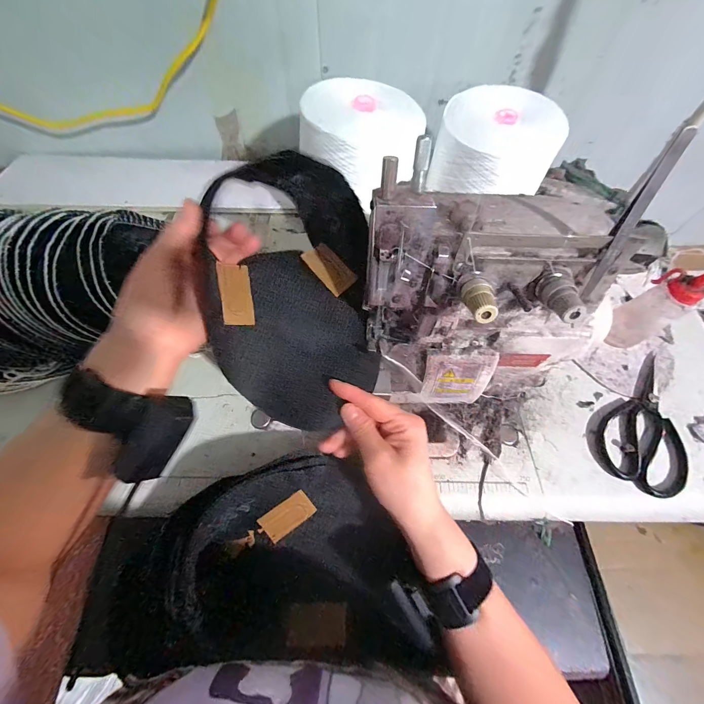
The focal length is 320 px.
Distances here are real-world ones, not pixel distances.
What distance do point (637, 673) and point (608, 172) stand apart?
2.785 feet

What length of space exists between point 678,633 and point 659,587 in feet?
0.21

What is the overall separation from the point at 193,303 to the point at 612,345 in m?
0.53

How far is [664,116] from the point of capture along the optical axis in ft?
1.70

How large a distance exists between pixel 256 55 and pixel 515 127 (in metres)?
0.43

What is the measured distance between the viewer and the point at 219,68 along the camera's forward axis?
20.78 inches

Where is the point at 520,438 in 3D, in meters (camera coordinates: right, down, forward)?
(0.208, 0.107, 0.394)

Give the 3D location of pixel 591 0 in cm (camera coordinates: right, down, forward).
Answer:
(35.2, -51.6, 46.8)

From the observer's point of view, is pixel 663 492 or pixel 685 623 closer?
pixel 663 492

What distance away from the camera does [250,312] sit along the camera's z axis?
30.0 cm

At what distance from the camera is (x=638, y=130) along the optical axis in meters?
0.54

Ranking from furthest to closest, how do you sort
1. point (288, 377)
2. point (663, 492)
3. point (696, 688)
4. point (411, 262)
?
point (696, 688) → point (663, 492) → point (288, 377) → point (411, 262)

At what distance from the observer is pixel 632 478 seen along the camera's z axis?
1.219 feet

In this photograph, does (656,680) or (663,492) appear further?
(656,680)

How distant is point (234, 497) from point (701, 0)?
0.86m

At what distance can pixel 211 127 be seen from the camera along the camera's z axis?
0.61m

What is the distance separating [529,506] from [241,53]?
780mm

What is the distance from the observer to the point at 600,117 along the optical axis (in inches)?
21.83

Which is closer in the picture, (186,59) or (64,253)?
(64,253)

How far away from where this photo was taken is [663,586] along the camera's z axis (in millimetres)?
542

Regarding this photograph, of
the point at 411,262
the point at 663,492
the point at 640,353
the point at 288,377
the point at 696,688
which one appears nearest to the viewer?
the point at 411,262

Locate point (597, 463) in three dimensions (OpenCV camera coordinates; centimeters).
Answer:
(29.4, 13.3, 38.1)

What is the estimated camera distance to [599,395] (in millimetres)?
416
